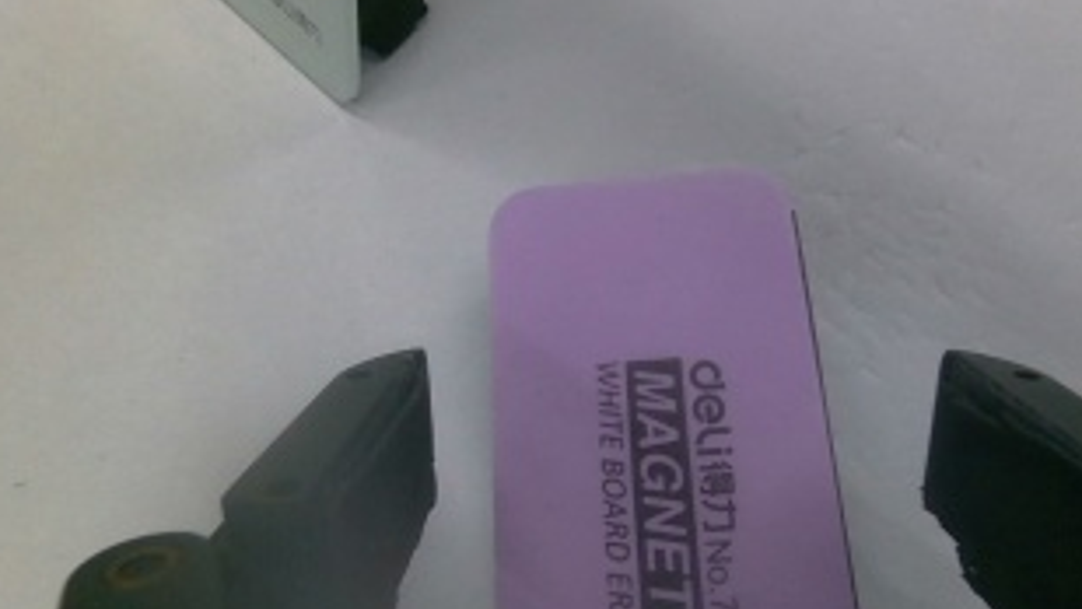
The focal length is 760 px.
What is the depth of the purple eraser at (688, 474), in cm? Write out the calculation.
Real size ≈ 4.8 cm
Edge pixels: (496, 481), (832, 469)
Size in the image = √((832 − 496)² + (481 − 469)²) = 336 px
Distance = focal length × real size ÷ size in the image = 760 × 4.8 ÷ 336 = 10.9 cm
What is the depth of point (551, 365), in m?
0.115
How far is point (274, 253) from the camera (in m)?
0.155
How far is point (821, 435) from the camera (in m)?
0.109
